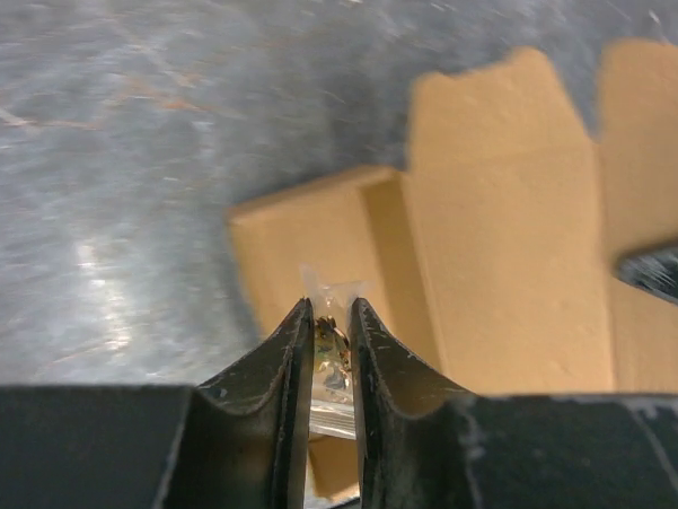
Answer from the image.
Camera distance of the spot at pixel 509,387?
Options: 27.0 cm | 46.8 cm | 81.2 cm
27.0 cm
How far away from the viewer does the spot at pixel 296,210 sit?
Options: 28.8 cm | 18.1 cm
28.8 cm
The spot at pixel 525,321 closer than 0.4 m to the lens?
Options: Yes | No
Yes
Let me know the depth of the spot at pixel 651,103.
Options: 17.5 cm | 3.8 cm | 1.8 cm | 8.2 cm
17.5 cm
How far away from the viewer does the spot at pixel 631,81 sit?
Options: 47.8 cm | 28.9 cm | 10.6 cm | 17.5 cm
17.5 cm
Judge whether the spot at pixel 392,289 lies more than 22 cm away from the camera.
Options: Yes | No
Yes
